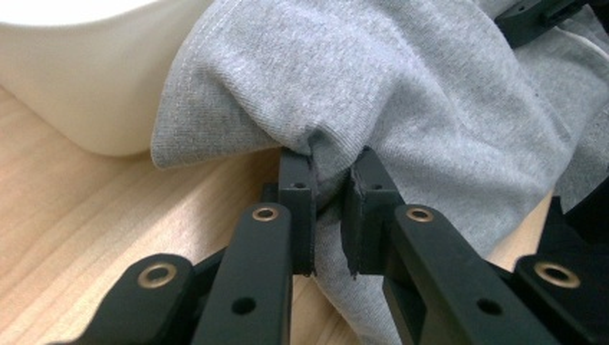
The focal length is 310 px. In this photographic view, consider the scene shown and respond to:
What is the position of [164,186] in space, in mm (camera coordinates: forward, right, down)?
(181, -81, 8)

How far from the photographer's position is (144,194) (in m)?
0.176

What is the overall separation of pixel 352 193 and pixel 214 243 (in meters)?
0.107

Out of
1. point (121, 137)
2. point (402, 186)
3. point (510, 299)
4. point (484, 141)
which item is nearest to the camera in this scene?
point (510, 299)

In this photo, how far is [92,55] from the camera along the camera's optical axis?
0.118m

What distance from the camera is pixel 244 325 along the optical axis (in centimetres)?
4.7

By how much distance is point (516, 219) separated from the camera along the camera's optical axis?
0.161 meters

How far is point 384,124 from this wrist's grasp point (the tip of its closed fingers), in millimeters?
27

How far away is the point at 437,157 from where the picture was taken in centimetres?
11.9

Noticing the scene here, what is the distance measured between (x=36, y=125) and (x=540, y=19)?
0.295m

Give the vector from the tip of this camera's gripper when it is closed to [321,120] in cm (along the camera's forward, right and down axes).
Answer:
(-1.4, 0.0, -1.1)

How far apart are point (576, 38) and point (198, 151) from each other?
0.203 meters

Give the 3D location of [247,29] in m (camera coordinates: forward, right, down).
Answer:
(0.099, -0.018, -0.046)

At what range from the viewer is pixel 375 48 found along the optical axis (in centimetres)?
11.5

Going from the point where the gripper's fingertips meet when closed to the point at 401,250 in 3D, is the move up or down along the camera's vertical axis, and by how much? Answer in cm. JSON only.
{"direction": "down", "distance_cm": 2.2}

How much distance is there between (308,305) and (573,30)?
20.5 cm

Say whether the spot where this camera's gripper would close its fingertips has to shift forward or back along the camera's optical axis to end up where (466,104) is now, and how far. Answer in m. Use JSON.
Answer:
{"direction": "forward", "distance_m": 0.035}

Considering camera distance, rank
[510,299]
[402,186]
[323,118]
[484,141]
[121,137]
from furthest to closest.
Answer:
[121,137] → [484,141] → [402,186] → [323,118] → [510,299]

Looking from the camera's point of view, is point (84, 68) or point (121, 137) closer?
point (84, 68)

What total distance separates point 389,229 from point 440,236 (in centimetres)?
1.5

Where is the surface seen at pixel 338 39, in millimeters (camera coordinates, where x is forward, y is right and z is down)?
(109, 12, -47)

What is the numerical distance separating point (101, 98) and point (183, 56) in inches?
2.59

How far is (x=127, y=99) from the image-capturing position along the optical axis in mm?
146

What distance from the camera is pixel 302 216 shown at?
8.3 cm

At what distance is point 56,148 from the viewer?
0.181m

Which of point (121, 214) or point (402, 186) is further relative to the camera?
point (121, 214)

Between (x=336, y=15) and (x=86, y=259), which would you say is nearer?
(x=336, y=15)
